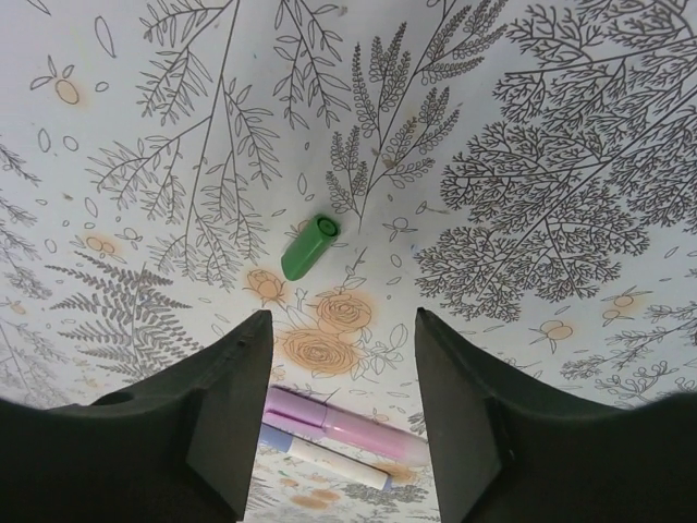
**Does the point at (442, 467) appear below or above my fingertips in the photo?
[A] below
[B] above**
A

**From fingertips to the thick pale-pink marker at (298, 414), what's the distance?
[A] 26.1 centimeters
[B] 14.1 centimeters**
B

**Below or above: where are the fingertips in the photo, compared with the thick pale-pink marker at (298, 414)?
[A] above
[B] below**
A

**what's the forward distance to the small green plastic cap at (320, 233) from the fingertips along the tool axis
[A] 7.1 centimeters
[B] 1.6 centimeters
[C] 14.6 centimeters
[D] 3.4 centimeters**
D

